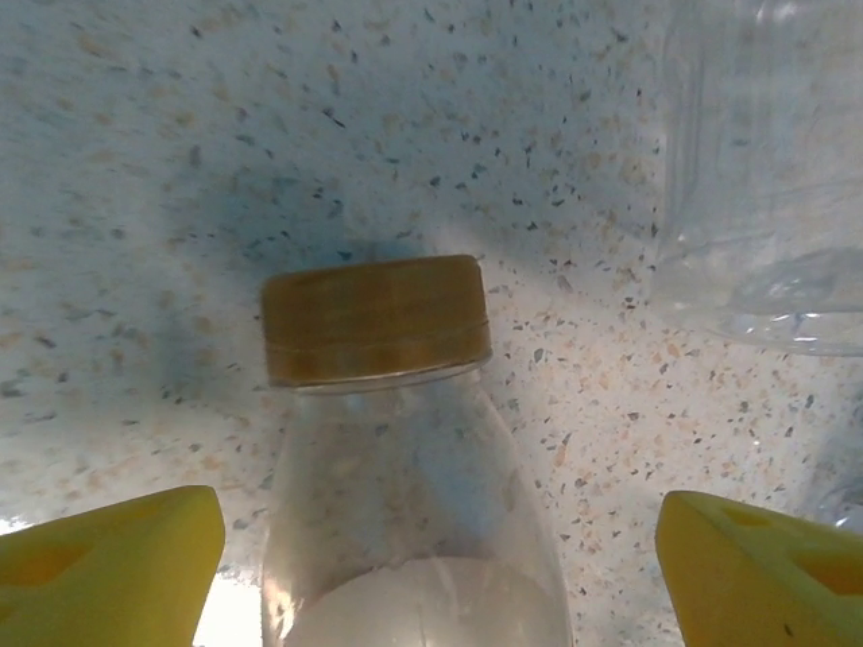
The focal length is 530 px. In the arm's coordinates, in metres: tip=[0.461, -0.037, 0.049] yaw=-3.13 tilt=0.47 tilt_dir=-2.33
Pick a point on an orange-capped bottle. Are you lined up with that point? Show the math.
Orange-capped bottle: at (378, 324)
Going straight down, the gripper lands at: (438, 515)
Error right in the image: about -0.013 m
Error up in the image: about 0.035 m
Image right, in the arm's axes = (cos(yaw), sin(yaw)) = (cos(-3.13), sin(-3.13)) = (-1.000, -0.012)
Image up, in the arm's axes = (-sin(yaw), cos(yaw)) = (0.012, -1.000)
Move = error right * image right + error up * image up = -0.013 * (-1.000, -0.012) + 0.035 * (0.012, -1.000) = (0.013, -0.035) m
Target = tip + move = (0.461, -0.037) + (0.013, -0.035) = (0.474, -0.072) m
Length of the move = sqrt(0.013^2 + (-0.035)^2) = 0.037 m
Lined up (within 0.02 m)? 0.037 >= 0.02, so no
